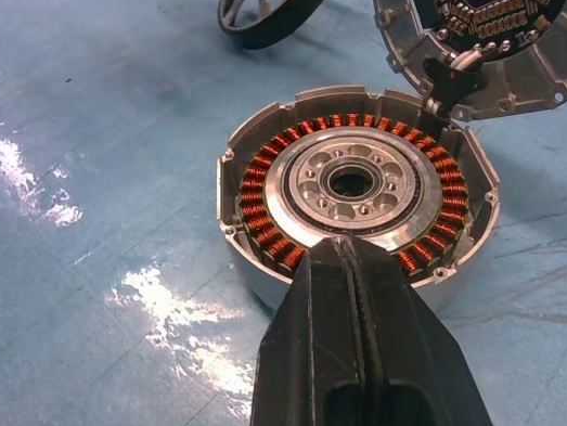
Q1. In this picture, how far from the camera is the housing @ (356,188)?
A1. 0.154 metres

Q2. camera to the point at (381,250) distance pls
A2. 0.088 metres

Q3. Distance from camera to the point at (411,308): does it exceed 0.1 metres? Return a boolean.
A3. false

